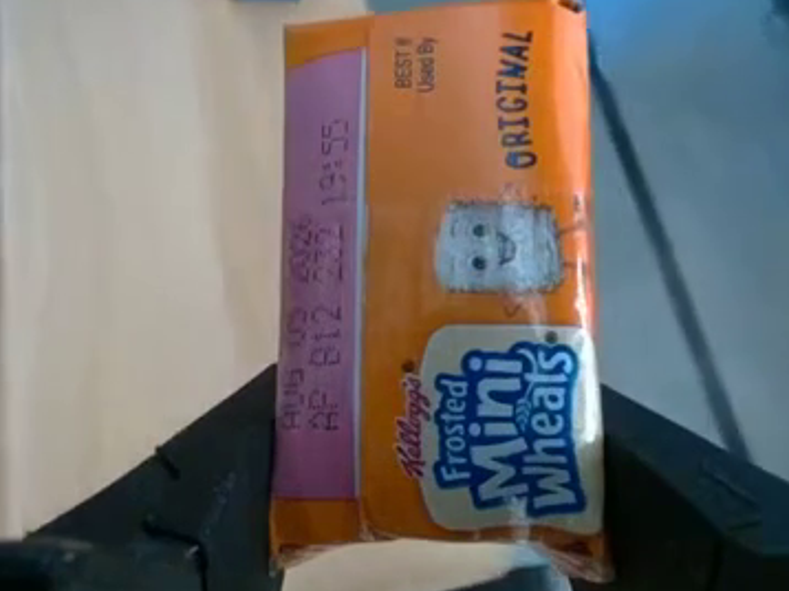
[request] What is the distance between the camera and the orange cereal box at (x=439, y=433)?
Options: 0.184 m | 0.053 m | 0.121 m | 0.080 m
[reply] 0.080 m
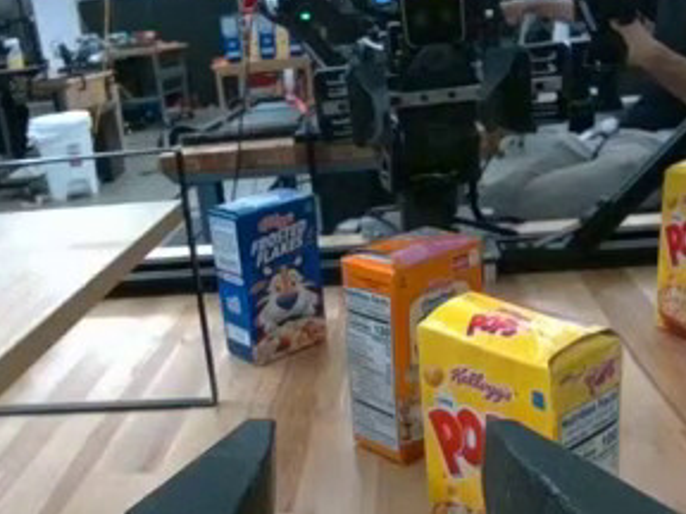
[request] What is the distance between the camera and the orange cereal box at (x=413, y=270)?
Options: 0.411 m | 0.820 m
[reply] 0.411 m
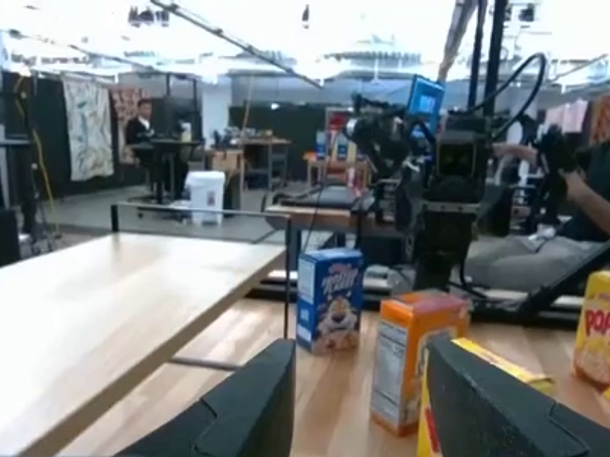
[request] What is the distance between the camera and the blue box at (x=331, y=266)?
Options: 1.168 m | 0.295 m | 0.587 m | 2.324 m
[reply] 0.587 m
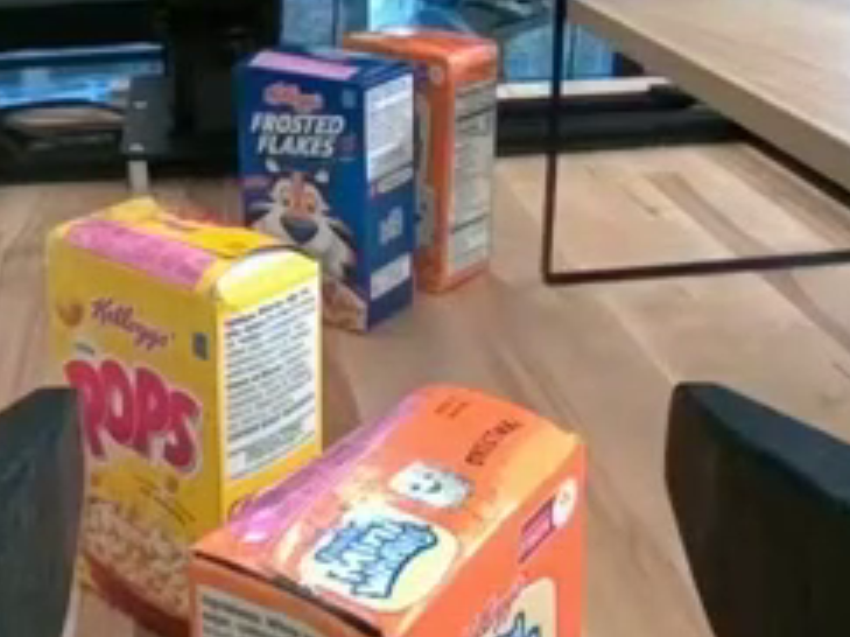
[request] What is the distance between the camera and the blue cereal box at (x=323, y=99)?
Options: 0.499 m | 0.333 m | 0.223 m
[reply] 0.499 m
